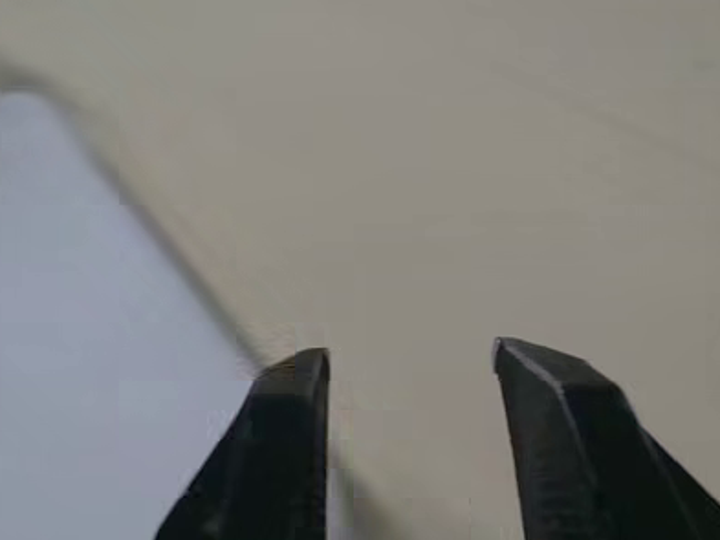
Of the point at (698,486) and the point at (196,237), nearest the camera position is the point at (698,486).
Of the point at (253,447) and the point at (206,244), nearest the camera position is the point at (253,447).
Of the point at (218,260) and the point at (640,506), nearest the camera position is the point at (640,506).
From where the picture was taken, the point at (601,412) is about 7.1 centimetres away.
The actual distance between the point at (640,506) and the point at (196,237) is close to 19.1 centimetres.
